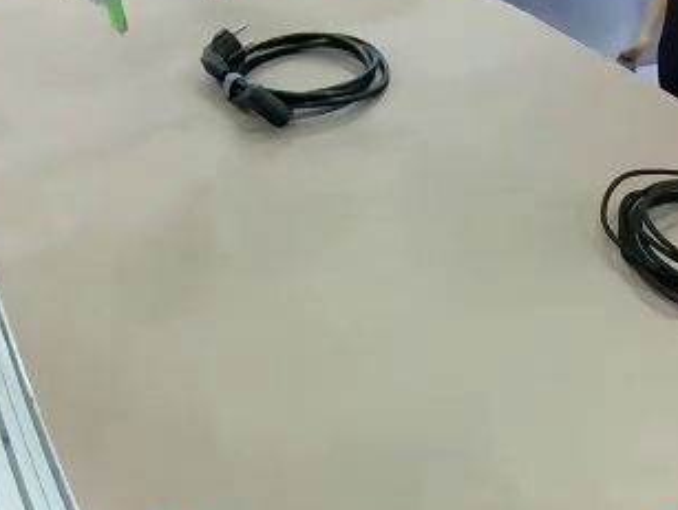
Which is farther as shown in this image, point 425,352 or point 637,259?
point 637,259

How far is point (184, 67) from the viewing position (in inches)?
30.23

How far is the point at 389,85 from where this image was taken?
71.6cm

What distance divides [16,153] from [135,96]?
127 mm

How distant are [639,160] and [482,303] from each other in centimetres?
22.2

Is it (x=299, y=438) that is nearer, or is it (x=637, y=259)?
(x=299, y=438)

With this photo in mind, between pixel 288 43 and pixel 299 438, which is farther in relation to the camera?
pixel 288 43

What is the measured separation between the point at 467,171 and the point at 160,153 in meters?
0.250

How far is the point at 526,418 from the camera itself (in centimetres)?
42.2

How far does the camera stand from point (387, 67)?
2.385 ft

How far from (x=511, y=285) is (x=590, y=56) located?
1.196ft

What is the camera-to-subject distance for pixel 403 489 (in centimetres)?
39.3

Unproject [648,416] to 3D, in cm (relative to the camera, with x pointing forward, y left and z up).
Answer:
(41.7, -17.3, -8.9)

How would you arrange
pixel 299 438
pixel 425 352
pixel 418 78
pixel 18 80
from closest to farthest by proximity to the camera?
pixel 299 438 < pixel 425 352 < pixel 418 78 < pixel 18 80

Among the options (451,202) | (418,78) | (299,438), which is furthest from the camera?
(418,78)

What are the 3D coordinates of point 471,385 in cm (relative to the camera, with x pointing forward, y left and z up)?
(44.3, -7.5, -7.3)

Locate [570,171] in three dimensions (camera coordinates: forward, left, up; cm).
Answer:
(60.3, -17.9, 6.8)

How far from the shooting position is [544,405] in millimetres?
429

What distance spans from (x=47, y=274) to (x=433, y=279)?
0.268m

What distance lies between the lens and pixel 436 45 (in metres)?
0.782

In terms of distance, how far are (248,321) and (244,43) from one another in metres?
0.404

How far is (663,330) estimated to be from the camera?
1.539 feet

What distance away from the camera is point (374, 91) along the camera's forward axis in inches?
27.42
